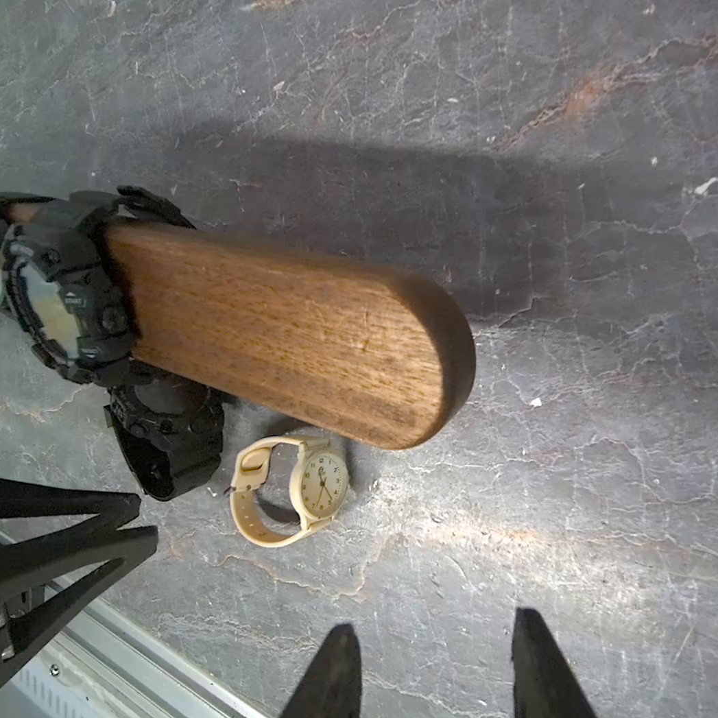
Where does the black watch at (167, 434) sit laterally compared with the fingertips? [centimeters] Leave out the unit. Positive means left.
13.5
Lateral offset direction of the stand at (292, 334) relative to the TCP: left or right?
left
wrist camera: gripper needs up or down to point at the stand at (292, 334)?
up
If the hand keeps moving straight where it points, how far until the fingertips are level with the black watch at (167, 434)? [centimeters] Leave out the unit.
14.1
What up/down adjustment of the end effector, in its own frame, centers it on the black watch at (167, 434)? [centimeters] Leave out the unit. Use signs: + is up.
-3.3
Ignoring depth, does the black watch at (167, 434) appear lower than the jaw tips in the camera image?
no
